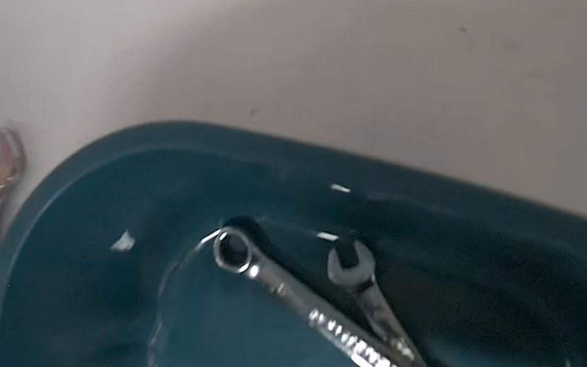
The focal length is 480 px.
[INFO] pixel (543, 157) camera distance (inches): 5.8
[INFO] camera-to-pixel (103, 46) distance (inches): 7.3
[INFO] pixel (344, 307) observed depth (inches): 6.0
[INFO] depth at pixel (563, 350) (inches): 5.4
